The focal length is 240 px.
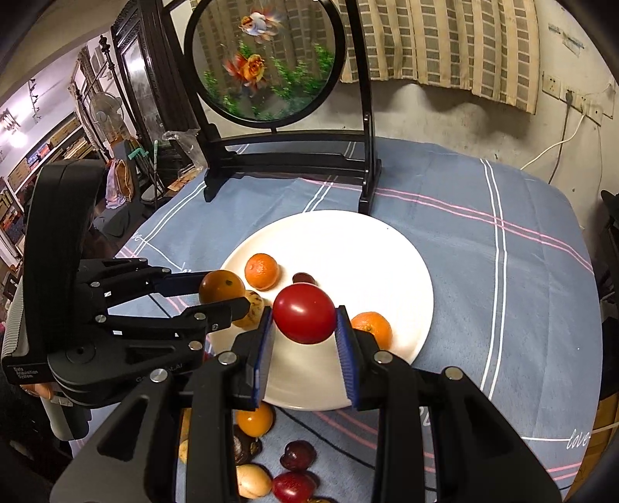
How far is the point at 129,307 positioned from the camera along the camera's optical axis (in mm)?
324

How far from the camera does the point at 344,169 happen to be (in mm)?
390

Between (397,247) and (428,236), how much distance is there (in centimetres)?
6.2

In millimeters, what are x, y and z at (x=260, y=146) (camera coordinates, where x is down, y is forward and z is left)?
(-286, 590, 123)

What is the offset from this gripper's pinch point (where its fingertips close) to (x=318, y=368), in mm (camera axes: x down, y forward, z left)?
(81, 92, -11)

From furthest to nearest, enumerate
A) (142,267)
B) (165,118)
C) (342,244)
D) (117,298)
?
(165,118), (342,244), (142,267), (117,298)

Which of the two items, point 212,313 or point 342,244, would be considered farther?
point 342,244

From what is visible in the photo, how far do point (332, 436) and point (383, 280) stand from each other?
0.182m

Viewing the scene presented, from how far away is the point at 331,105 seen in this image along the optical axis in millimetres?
908

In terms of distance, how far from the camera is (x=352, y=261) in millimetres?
298

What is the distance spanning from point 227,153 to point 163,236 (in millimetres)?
243

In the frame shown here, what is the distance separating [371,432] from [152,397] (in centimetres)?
20.3

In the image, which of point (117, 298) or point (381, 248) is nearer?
point (117, 298)

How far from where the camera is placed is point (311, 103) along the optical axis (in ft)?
1.041

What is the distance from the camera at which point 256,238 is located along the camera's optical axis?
329mm

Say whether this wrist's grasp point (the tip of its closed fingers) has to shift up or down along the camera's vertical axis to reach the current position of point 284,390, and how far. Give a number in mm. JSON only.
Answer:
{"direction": "down", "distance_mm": 97}

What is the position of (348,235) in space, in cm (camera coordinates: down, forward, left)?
(-2.3, 31.5, -5.6)

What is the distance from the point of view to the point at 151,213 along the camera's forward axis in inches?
67.69

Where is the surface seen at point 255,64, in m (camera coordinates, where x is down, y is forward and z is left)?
(-0.302, 0.288, 0.081)

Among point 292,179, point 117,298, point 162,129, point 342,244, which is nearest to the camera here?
point 117,298

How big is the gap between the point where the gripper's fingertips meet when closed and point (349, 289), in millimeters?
154

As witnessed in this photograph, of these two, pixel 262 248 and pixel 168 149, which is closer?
pixel 262 248

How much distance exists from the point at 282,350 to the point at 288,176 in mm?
344

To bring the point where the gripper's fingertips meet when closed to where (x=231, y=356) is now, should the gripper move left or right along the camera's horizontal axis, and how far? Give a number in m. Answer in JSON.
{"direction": "left", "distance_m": 0.028}

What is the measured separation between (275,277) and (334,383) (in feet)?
0.466

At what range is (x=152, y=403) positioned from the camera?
0.160 feet

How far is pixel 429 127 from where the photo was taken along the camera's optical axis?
78.1cm
